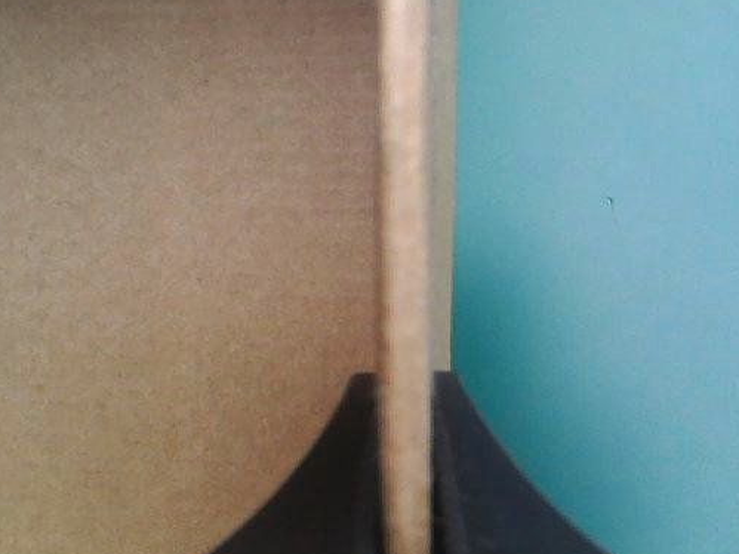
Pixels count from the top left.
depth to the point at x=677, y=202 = 30.6 centimeters
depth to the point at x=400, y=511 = 8.7 centimeters
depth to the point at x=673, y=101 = 31.4 centimeters
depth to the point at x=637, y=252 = 30.7 centimeters
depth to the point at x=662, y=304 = 30.0 centimeters
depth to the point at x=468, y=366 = 31.6 centimeters
